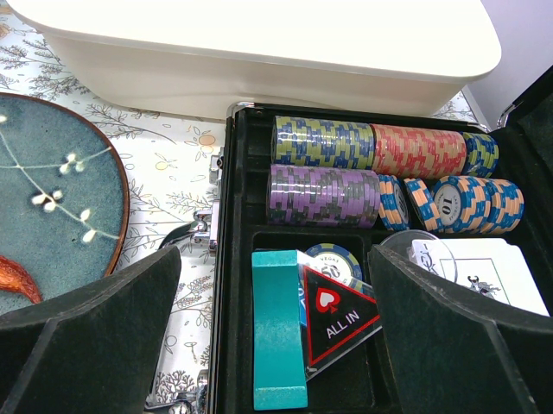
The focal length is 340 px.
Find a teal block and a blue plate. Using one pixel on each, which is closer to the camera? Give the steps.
Teal block: pixel (279, 374), depth: about 15.9 cm
Blue plate: pixel (54, 153), depth: about 22.6 cm
Comparison: 15.9 < 22.6
Answer: teal block
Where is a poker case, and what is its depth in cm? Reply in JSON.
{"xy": [359, 381], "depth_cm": 18.2}
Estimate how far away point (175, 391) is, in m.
0.174
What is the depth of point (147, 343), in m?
0.113
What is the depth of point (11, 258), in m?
0.192
